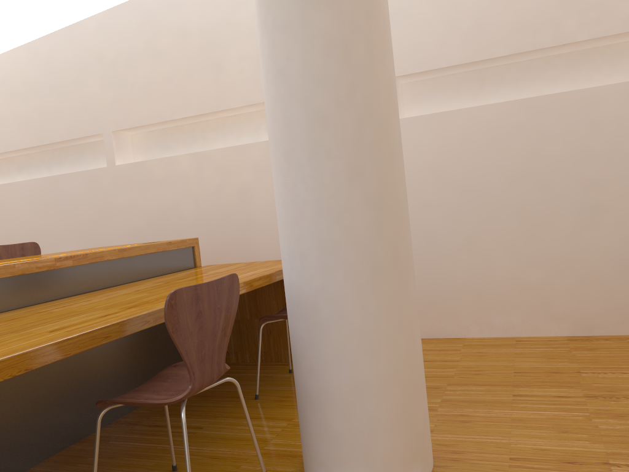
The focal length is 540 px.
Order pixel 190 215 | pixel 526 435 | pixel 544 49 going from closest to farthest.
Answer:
pixel 526 435 < pixel 544 49 < pixel 190 215

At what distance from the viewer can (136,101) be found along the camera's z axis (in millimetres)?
4070

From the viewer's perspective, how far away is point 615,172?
298cm

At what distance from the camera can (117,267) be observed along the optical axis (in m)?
2.68

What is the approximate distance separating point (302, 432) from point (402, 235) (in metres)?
0.71

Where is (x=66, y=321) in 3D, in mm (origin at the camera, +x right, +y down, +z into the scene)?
(-761, 261, 1673)

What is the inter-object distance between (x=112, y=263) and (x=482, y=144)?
7.10ft

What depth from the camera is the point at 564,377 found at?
8.07ft

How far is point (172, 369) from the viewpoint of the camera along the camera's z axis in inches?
72.1

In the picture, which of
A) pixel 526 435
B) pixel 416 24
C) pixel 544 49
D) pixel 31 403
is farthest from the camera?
pixel 416 24

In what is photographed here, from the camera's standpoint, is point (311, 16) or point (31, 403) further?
point (31, 403)

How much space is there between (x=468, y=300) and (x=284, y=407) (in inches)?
56.3

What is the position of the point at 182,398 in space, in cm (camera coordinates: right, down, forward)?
(-36, 45, 150)

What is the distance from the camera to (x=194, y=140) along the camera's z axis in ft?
13.7

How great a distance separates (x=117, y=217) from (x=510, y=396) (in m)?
3.14

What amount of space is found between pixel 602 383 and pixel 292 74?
1.85 metres

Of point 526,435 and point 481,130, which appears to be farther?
point 481,130

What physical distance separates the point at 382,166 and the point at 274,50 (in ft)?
1.55

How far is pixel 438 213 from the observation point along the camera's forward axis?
3.34 meters

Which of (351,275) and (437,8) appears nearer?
(351,275)

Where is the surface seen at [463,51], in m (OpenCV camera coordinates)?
(0.88, -1.09, 3.22)

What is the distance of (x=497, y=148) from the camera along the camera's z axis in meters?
3.19

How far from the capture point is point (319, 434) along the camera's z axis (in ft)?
5.44
